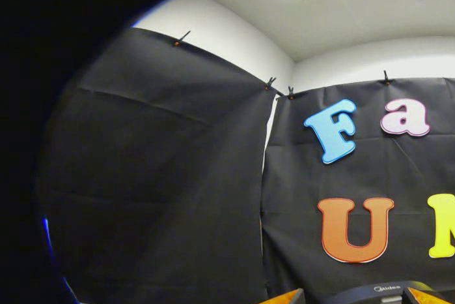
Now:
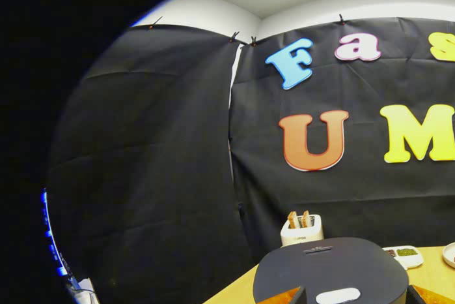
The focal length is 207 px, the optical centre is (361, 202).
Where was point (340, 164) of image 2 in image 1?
[382, 257]
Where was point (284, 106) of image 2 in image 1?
[324, 183]
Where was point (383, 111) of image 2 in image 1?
[430, 201]
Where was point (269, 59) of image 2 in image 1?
[308, 121]
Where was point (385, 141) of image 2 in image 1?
[430, 235]
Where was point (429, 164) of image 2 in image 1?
out of view
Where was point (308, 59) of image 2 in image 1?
[351, 128]
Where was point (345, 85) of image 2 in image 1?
[391, 165]
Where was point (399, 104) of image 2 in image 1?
[447, 193]
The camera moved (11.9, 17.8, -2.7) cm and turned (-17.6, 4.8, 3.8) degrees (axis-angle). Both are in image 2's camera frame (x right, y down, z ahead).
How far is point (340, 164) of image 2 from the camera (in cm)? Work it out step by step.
Same point in image 1: (382, 257)
Lens distortion: too large to triangulate
Depth ≈ 89.5 cm
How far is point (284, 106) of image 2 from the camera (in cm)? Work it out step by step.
Same point in image 1: (324, 183)
Lens distortion: too large to triangulate
Depth ≈ 86.0 cm
